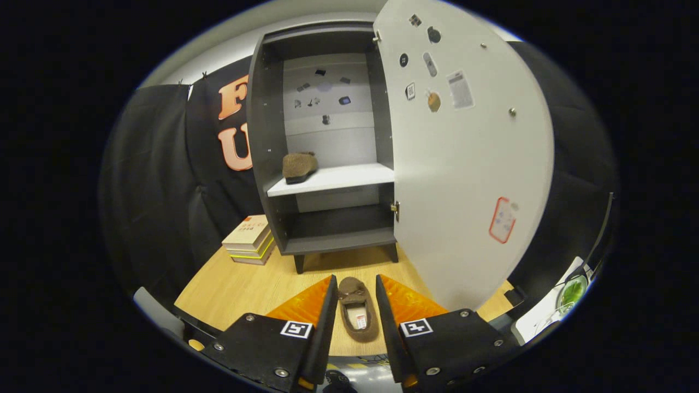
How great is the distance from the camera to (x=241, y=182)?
803mm

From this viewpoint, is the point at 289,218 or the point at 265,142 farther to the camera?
the point at 289,218

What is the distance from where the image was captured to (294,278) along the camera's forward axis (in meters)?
0.476

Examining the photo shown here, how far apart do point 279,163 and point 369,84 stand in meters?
0.487

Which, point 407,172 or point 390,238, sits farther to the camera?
point 390,238

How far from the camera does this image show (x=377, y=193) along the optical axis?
2.305 feet

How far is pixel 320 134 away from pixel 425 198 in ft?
1.603

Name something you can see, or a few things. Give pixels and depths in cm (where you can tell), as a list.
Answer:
- wooden table (229,289): 40.6 cm
- white shelf (338,178): 44.7 cm
- dark grey shoe cabinet (262,142): 38.2 cm
- brown slipper (357,317)

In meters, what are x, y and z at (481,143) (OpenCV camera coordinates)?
(0.129, -0.071, 0.138)

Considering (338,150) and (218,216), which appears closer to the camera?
(338,150)

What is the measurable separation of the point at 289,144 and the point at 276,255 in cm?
47.6

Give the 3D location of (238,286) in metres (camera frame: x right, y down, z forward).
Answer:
(-0.373, 0.305, 0.427)

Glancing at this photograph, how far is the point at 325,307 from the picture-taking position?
0.092 metres

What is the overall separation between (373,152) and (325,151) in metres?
0.181

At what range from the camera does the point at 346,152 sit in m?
0.641

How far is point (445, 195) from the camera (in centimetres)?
22.9

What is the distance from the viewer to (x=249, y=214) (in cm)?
87.8

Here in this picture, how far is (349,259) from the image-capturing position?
0.554m
